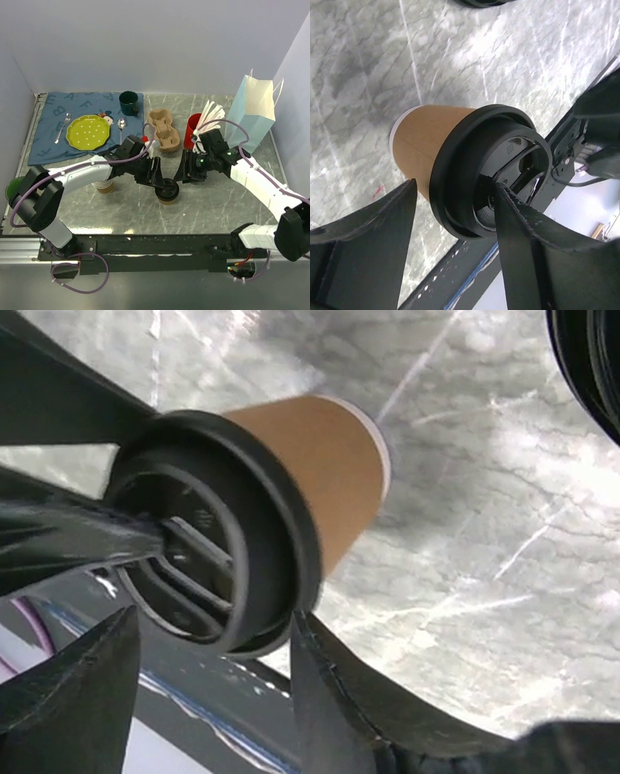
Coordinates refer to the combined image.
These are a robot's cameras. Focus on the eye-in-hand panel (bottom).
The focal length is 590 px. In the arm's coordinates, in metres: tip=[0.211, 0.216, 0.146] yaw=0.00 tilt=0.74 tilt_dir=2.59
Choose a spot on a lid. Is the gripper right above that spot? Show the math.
Lid: pixel (222, 547)
Spot straight below the gripper: (302, 557)
Error right in the picture ≈ -0.023 m
Error up in the picture ≈ 0.001 m
Picture right, in the arm's axes = (cos(yaw), sin(yaw)) = (cos(0.00), sin(0.00)) = (1.000, 0.000)
Picture up, in the arm's axes = (-sin(yaw), cos(yaw)) = (0.000, 1.000)
Move = error right · picture right + error up · picture up = -0.023 · (1.000, 0.000) + 0.001 · (0.000, 1.000) = (-0.023, 0.001) m
Goal = tip + move = (0.211, 0.216) + (-0.023, 0.001) = (0.188, 0.217) m
Distance to move = √((-0.023)² + 0.001²) = 0.023 m
Lined up (within 0.02 m)? 0.023 ≥ 0.02, so no
